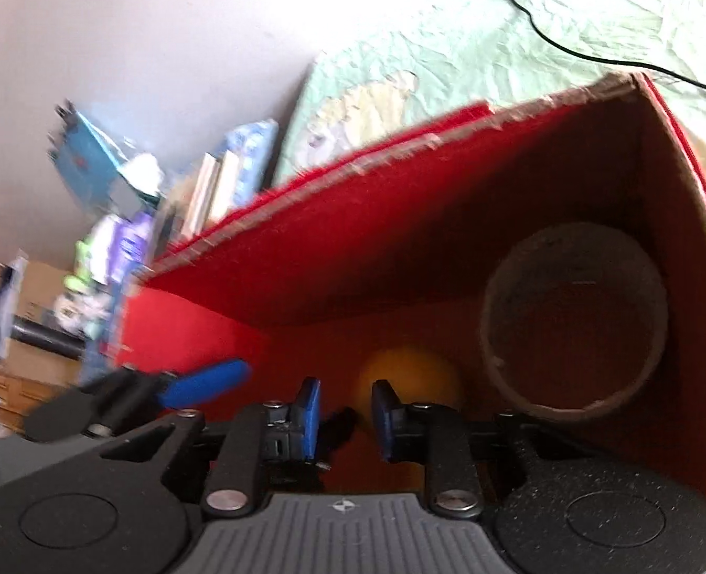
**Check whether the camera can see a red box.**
Yes.

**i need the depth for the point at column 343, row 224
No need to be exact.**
~17 cm.

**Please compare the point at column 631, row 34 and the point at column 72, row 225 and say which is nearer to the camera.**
The point at column 631, row 34.

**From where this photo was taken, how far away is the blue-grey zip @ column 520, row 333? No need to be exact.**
Not in this picture.

